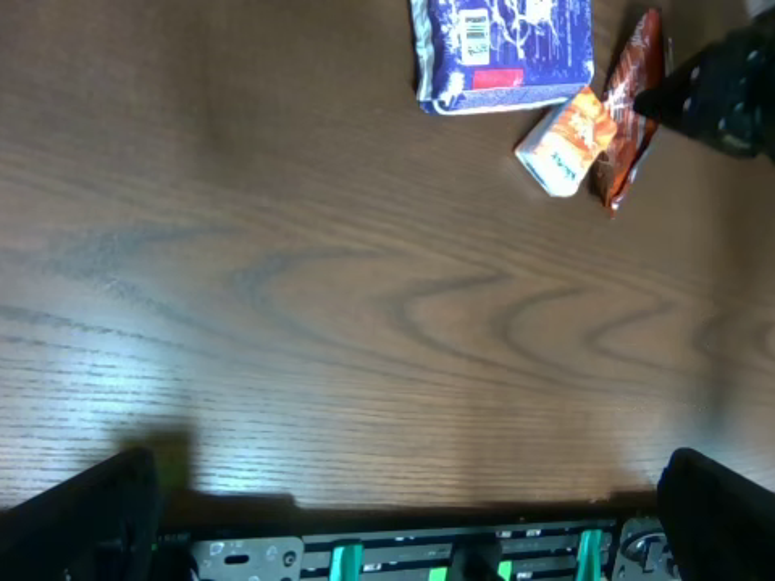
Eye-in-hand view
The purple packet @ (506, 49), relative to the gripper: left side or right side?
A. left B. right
B
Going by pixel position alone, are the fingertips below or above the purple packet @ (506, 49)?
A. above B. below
B
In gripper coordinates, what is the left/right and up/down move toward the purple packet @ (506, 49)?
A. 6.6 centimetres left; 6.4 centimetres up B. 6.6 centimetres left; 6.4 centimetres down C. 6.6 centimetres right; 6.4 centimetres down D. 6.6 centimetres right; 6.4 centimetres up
D
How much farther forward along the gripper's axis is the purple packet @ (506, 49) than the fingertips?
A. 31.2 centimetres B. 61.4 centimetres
A
